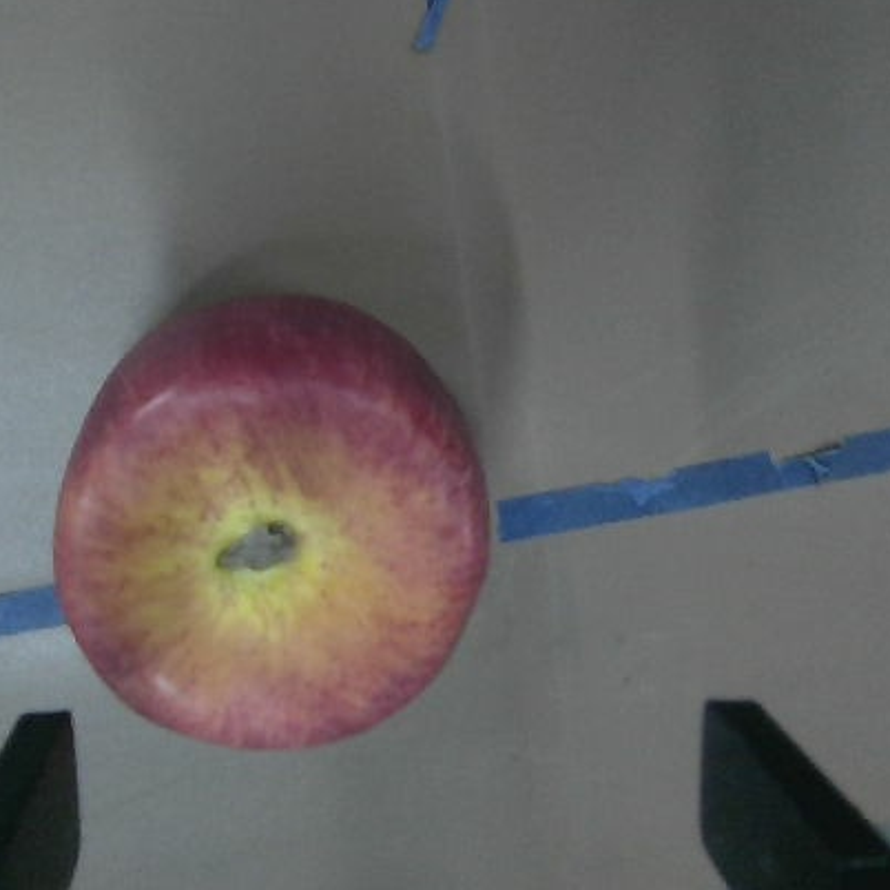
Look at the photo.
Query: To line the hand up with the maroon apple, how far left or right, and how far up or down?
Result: About 1.7 cm to the left and 3.5 cm up.
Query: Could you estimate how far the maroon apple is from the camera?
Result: The maroon apple sits about 15.4 cm away.
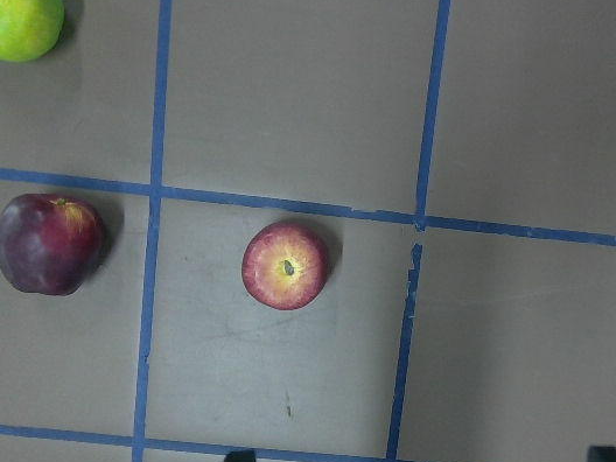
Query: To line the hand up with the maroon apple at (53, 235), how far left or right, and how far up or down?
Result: About 26.9 cm to the left and 5.1 cm up.
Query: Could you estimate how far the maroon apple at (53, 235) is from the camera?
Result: The maroon apple at (53, 235) sits about 42.6 cm away.
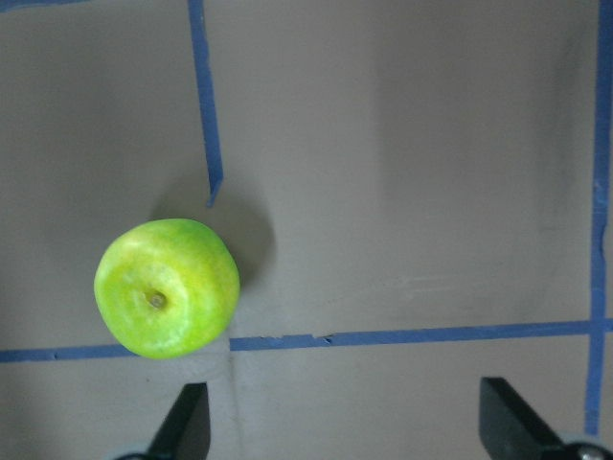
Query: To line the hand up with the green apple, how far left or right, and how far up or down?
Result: About 8.9 cm to the left and 1.9 cm up.
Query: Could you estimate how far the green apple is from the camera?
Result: The green apple sits about 24.2 cm away.
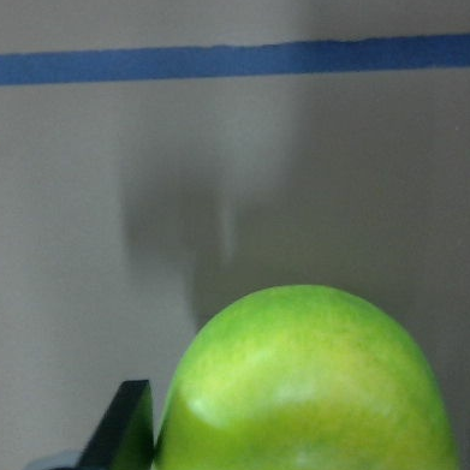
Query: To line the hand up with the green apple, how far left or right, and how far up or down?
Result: About 0.6 cm to the left and 1.0 cm up.
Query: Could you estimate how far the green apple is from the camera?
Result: The green apple sits about 14.2 cm away.
